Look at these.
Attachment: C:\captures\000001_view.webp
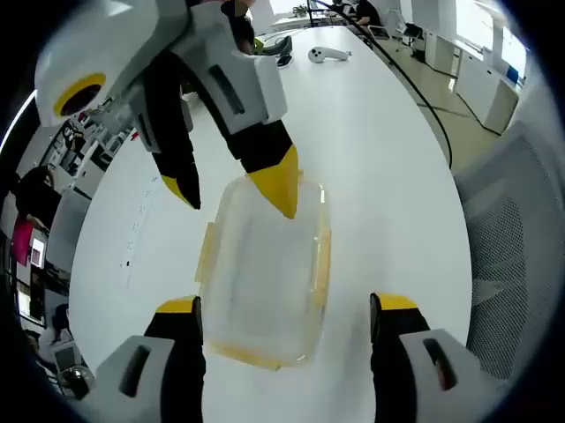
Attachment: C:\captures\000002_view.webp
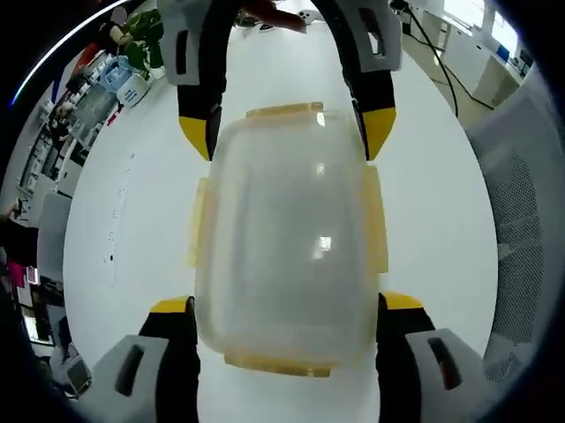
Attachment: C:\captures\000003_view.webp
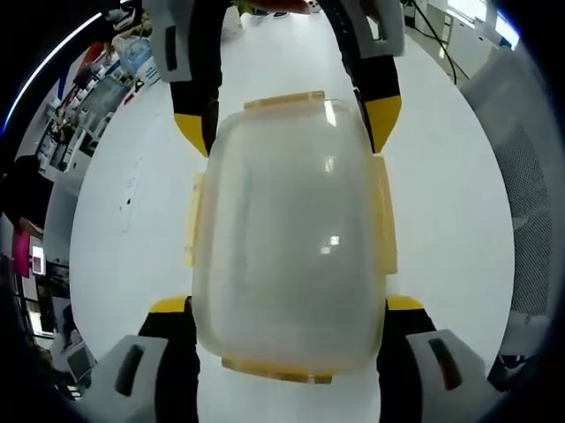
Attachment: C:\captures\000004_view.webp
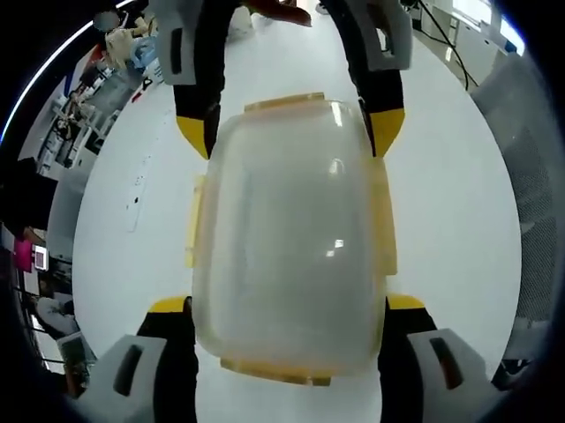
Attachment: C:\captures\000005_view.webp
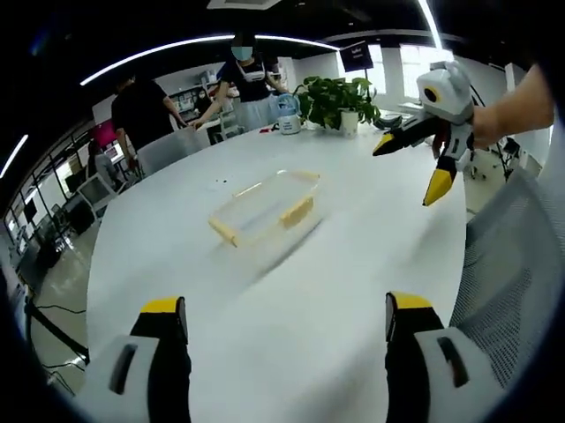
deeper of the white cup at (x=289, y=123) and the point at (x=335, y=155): white cup at (x=289, y=123)
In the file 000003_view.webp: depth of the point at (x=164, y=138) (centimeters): 25.9
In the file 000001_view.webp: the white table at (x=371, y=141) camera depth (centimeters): 27.0
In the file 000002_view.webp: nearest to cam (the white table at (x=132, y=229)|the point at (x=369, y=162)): point at (x=369, y=162)
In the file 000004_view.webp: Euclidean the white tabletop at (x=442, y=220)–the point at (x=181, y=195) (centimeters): 29.6
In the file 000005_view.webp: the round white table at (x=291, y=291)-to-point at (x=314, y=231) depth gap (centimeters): 8.4
